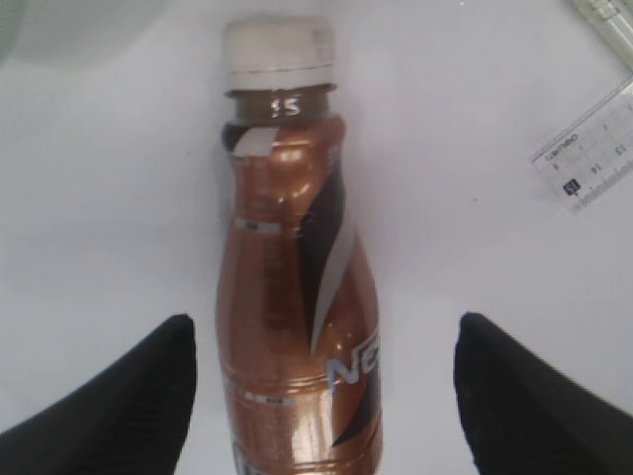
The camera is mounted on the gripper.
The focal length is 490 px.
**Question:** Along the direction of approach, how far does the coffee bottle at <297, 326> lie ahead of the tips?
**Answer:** 0.021m

